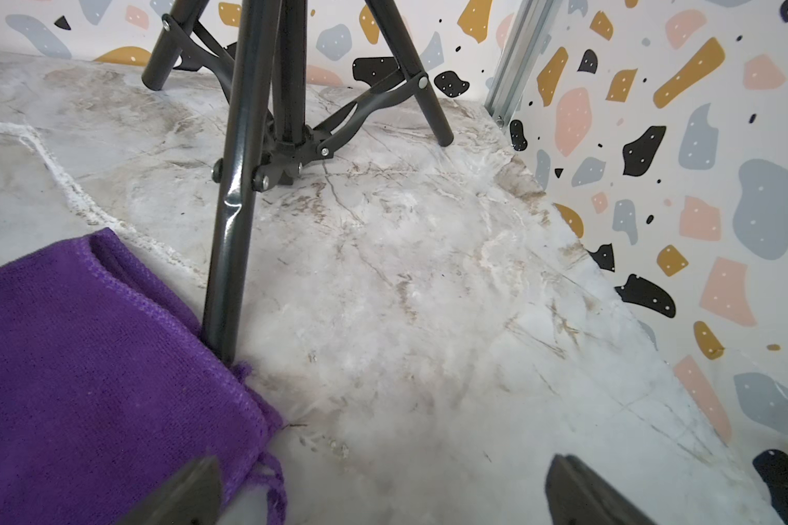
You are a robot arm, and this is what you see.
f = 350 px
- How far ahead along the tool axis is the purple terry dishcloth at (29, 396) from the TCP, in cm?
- 4.0 centimeters
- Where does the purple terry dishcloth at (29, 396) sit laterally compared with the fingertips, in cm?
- 14.4 centimeters to the left
